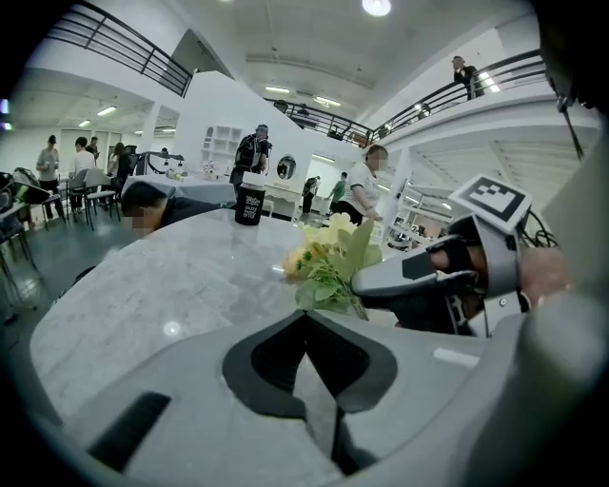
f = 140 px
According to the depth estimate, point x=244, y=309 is 0.159 metres from the camera.
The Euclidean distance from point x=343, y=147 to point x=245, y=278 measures 5.230 metres.
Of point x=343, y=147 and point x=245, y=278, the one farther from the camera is point x=343, y=147.
